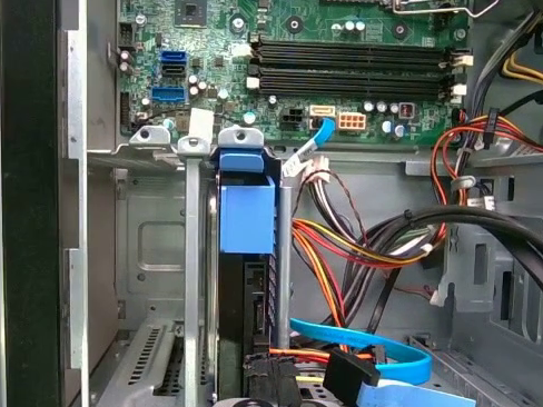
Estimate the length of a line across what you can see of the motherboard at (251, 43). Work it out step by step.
True size ≈ 24.2 cm
Endpoints: (118, 42), (464, 46)
Size in the image = √((464 - 118)² + (46 - 42)²) = 346 px
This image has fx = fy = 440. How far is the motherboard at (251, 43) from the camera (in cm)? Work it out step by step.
Depth = focal length · true size / size in the image = 440 · 24.2 / 346 = 30.8 cm
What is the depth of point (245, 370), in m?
0.176
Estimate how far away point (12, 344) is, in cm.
15.2
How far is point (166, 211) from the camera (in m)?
0.322
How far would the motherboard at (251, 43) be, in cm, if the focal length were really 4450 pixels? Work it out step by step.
Depth = focal length · true size / size in the image = 4450 · 24.2 / 346 = 311.2 cm
